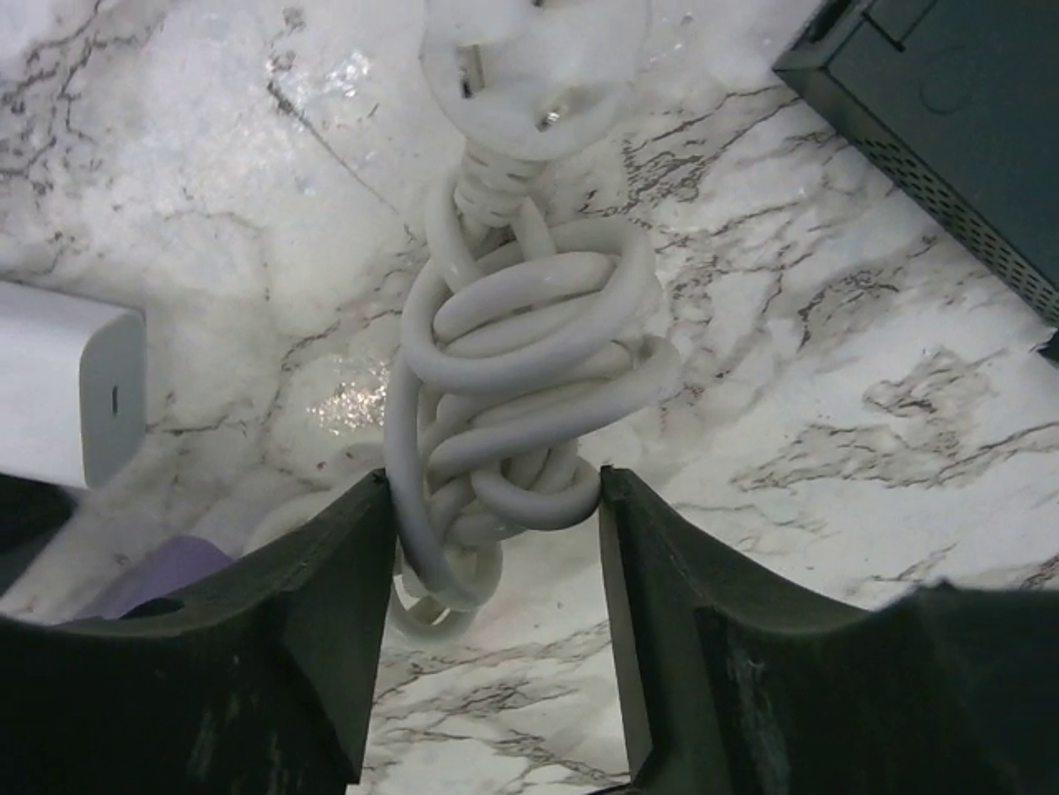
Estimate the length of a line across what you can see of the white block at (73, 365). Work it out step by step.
True span ≈ 4.4 cm
Opposite edges: (73, 297), (73, 487)
Apparent span = 487 - 297 = 190 px
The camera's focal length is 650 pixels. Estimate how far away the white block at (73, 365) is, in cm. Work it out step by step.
Depth = focal length · true span / apparent span = 650 · 4.4 / 190 = 15.1 cm
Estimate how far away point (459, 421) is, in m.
0.128
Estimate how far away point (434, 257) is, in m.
0.133
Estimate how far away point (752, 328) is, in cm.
16.3
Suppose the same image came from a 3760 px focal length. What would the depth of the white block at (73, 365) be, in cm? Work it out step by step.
Depth = focal length · true span / apparent span = 3760 · 4.4 / 190 = 87.1 cm
